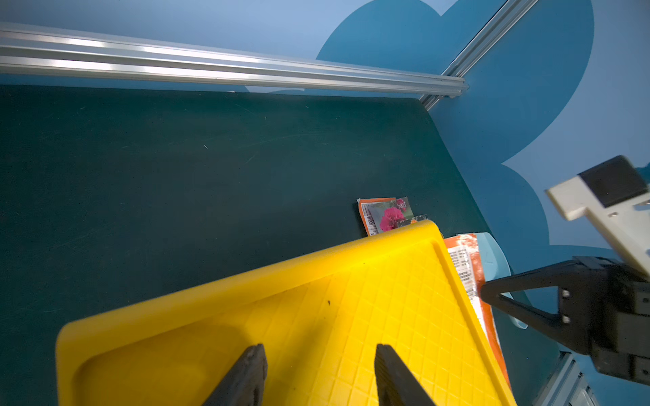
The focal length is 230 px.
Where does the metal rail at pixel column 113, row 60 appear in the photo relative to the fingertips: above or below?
above

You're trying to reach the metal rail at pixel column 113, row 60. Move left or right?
left

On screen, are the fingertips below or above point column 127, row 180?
below

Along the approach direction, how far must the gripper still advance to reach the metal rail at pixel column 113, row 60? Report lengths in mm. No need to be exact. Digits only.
257

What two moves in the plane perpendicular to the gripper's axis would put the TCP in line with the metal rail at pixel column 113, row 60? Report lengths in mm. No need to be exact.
248 left / 118 up

